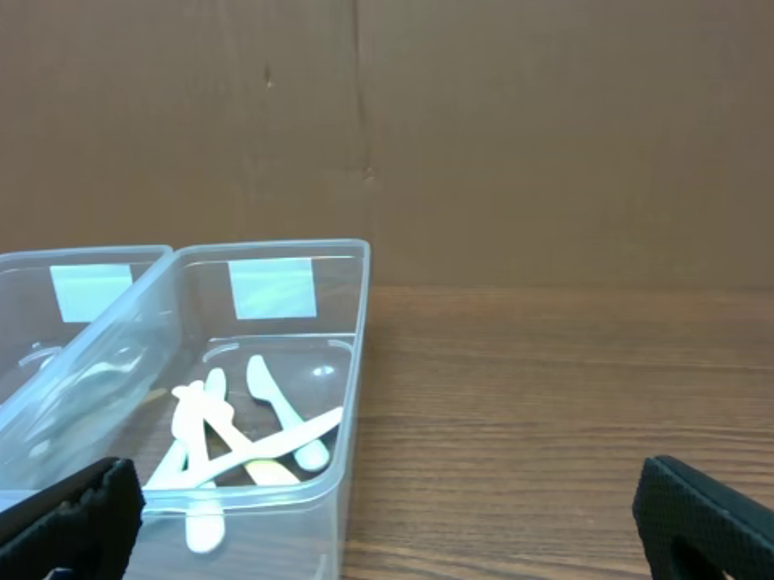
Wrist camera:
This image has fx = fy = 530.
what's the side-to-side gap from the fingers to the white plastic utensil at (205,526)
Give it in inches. left 3.1 inches
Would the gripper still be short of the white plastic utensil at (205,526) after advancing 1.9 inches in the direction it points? yes
